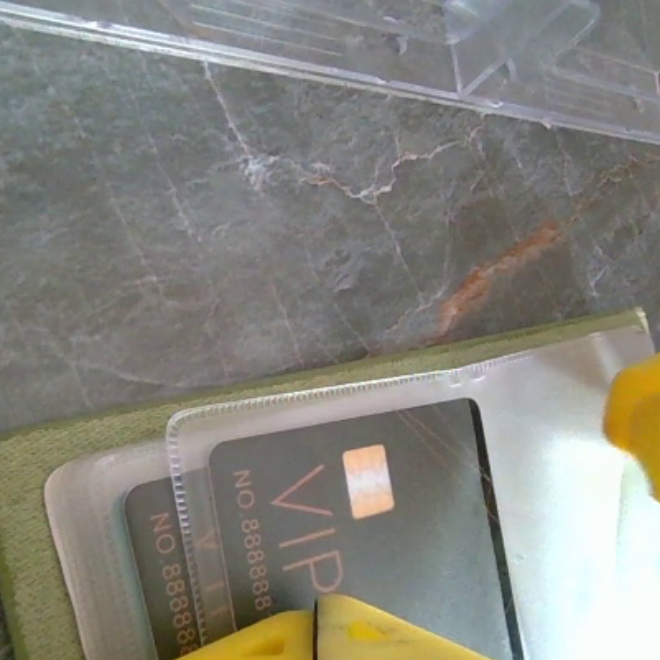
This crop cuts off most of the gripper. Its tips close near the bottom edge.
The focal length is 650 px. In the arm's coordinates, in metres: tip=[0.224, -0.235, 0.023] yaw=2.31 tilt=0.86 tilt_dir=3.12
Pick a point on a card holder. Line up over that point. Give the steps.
Card holder: at (13, 494)
Where the gripper would land: (270, 619)
Gap right in the image ≈ -0.040 m
Gap up in the image ≈ 0.022 m
Image right, in the arm's axes = (cos(yaw), sin(yaw)) = (cos(2.31), sin(2.31)) = (-0.674, 0.739)
Image up, in the arm's axes = (-sin(yaw), cos(yaw)) = (-0.739, -0.674)
Move = gap right · image right + gap up · image up = -0.040 · (-0.674, 0.739) + 0.022 · (-0.739, -0.674) = (0.011, -0.044) m
New position = tip + move = (0.224, -0.235) + (0.011, -0.044) = (0.235, -0.279) m
Distance to move = √(0.011² + (-0.044)²) = 0.045 m
Lined up before moving (within 0.02 m)? 0.045 ≥ 0.02, so no
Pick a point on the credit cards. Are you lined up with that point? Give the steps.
Credit cards: at (359, 527)
Where the gripper would land: (270, 619)
Gap right in the image ≈ 0.010 m
Gap up in the image ≈ 0.015 m
Image right, in the arm's axes = (cos(yaw), sin(yaw)) = (cos(2.31), sin(2.31)) = (-0.674, 0.739)
Image up, in the arm's axes = (-sin(yaw), cos(yaw)) = (-0.739, -0.674)
Move = gap right · image right + gap up · image up = 0.010 · (-0.674, 0.739) + 0.015 · (-0.739, -0.674) = (-0.018, -0.003) m
New position = tip + move = (0.224, -0.235) + (-0.018, -0.003) = (0.206, -0.238) m
Distance to move = √((-0.018)² + (-0.003)²) = 0.018 m
Lined up (within 0.02 m)? 0.018 < 0.02, so yes
